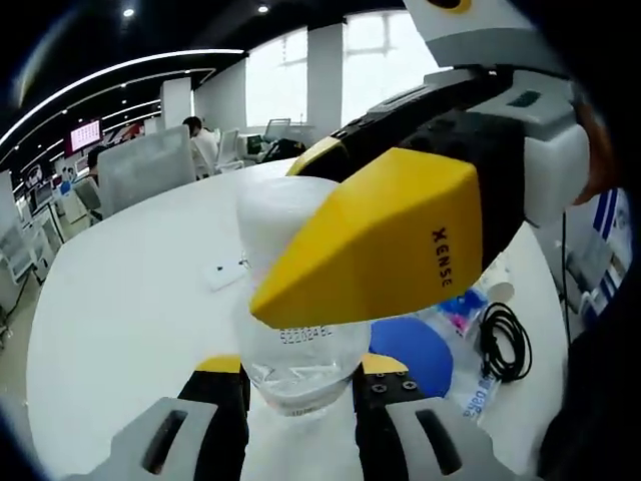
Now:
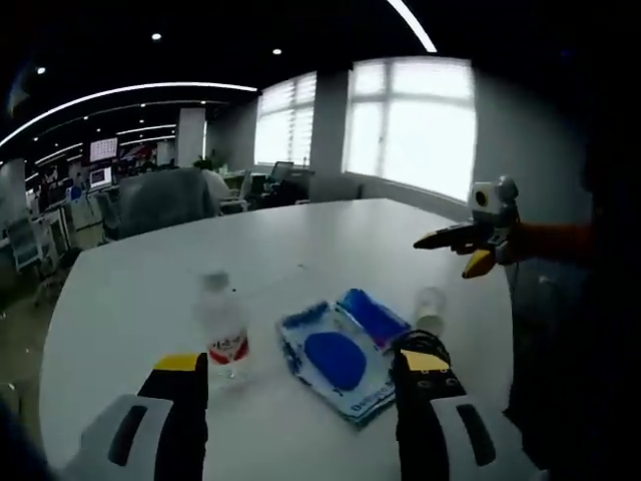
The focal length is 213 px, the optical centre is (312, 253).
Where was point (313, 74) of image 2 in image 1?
[304, 29]
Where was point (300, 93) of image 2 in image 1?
[291, 50]
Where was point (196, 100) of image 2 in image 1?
[180, 71]
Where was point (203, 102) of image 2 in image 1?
[187, 71]
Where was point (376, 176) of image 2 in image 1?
hidden
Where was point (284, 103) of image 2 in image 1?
[275, 62]
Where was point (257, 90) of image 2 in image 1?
[244, 52]
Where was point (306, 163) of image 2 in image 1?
[303, 120]
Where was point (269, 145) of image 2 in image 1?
[262, 106]
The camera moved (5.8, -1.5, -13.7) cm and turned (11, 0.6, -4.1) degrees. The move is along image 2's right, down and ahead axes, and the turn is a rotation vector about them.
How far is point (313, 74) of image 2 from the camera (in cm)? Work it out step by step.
In image 1: (304, 29)
Lens distortion: too large to triangulate
Estimated depth ≈ 265.2 cm
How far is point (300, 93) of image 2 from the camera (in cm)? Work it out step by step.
In image 1: (291, 50)
Lens distortion: too large to triangulate
Estimated depth ≈ 297.2 cm
